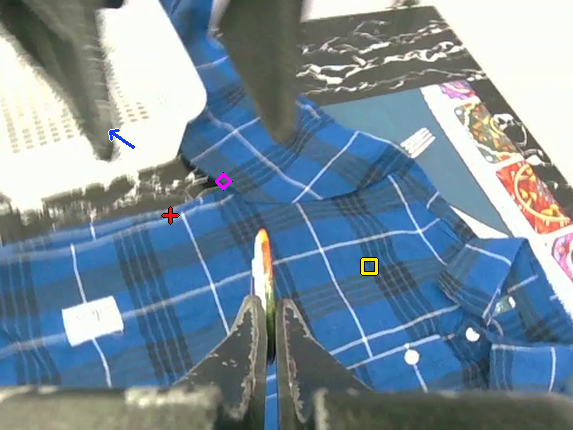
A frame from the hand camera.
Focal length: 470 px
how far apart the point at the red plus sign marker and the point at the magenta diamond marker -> 7.4 cm.
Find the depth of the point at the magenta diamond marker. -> 54.7 cm.
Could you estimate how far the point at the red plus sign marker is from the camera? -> 52.7 cm.
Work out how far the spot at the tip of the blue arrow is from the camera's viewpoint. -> 15.4 cm.
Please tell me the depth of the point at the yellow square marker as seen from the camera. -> 50.2 cm.
